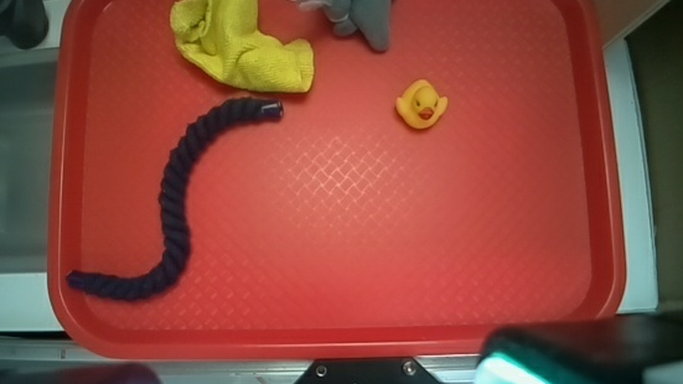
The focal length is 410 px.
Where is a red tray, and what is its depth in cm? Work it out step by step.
Position in the image: (450, 238)
Endpoints: (52, 158), (613, 150)
Size in pixels = sqrt((613 - 52)**2 + (158 - 150)**2) = 561 px
True size ~ 42.7 cm
Depth = focal length * true size / size in pixels = 410 * 42.7 / 561 = 31.2 cm
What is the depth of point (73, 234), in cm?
29.7
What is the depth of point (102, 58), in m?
0.318
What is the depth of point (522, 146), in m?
0.314
